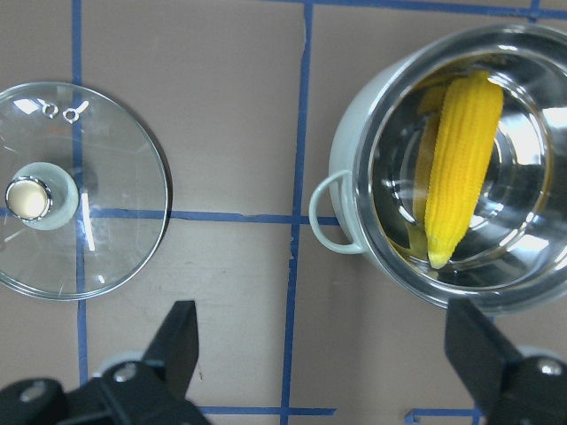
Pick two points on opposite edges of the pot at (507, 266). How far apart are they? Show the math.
Actual size: about 21.1 cm
Edges: (438, 41), (438, 305)
Apparent size = 305 - 41 = 264 px
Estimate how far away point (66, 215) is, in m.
0.424
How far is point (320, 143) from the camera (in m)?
0.458
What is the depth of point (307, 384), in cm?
49.9
